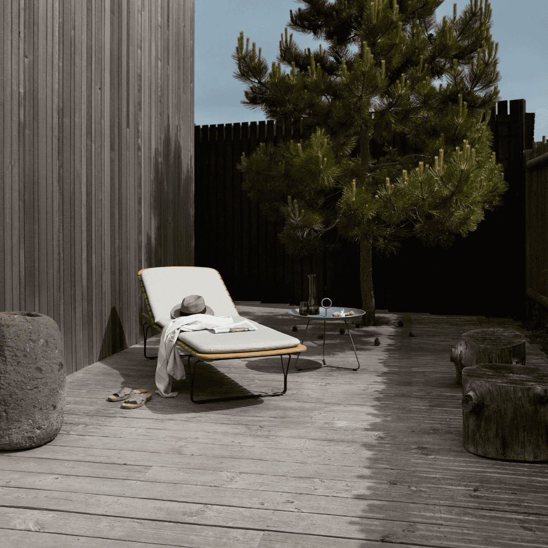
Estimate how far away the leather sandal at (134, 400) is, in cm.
308.2
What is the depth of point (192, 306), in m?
3.877
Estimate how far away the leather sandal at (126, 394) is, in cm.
317.0
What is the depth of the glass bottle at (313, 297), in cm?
424.6
